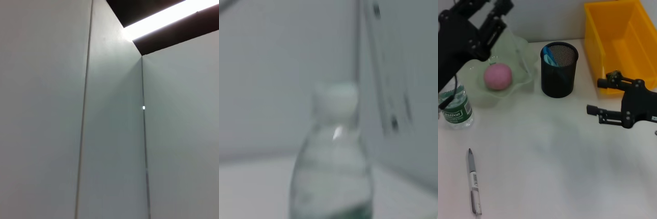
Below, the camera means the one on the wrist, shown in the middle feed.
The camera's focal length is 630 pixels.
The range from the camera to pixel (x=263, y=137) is 89.6 centimeters.
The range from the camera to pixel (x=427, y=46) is 76.2 centimeters.
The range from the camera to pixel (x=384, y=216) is 68.8 centimeters.
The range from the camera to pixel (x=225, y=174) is 82.5 centimeters.
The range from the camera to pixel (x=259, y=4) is 84.7 centimeters.
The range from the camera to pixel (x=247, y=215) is 68.7 centimeters.
